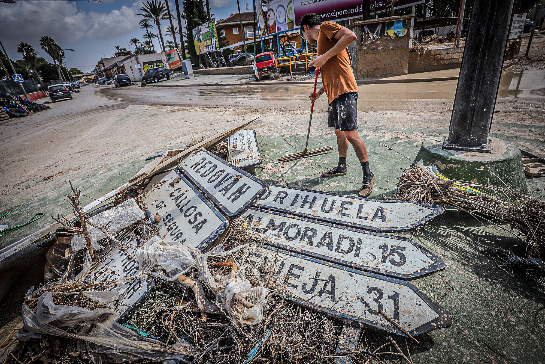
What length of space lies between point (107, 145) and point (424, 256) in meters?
7.33

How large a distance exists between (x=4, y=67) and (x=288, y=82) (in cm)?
3184

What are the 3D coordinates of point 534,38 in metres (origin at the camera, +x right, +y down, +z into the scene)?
(17.78, -9.68, 15.65)

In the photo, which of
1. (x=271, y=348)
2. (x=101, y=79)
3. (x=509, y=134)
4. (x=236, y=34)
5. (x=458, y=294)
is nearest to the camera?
(x=271, y=348)

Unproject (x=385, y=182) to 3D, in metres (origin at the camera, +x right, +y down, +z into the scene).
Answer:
(1.43, 0.01, 2.93)

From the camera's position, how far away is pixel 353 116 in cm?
267

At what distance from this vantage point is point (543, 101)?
5137 mm

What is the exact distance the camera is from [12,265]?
255 centimetres

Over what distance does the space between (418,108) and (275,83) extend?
389 inches

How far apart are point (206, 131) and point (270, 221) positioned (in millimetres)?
4338

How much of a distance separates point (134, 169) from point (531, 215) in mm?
5265

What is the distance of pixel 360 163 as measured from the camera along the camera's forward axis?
9.77 ft

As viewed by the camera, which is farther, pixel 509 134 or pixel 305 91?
pixel 305 91

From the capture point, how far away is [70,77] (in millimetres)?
79500

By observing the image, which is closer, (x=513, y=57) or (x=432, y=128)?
(x=432, y=128)

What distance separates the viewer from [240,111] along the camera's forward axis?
8.04 meters

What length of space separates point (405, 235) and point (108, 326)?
235 cm

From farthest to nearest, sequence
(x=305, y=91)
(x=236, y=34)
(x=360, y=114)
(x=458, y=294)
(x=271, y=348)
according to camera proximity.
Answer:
(x=236, y=34) → (x=305, y=91) → (x=360, y=114) → (x=458, y=294) → (x=271, y=348)

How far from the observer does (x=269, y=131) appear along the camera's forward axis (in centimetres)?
549

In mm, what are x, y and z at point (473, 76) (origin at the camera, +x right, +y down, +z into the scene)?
(1967, -1032, 2260)

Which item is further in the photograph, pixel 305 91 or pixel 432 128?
pixel 305 91

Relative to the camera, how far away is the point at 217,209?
2.22m

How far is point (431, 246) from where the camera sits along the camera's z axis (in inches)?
78.4
